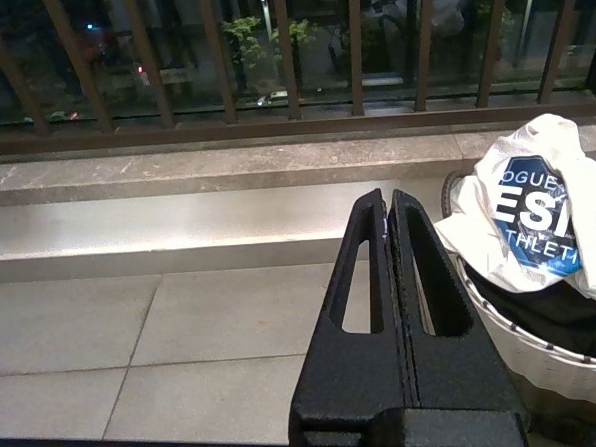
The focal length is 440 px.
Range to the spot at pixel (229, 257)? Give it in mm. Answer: Looks like 1043 millimeters.
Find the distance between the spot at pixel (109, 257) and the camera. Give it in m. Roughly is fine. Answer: 1.06 meters, roughly.
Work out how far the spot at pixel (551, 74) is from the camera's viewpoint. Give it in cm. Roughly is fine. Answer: I'd say 81 centimeters.
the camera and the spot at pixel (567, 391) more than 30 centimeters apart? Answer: yes
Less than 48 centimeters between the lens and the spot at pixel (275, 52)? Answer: no
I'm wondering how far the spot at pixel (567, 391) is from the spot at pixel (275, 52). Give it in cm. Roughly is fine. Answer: Straight line: 74 centimeters.
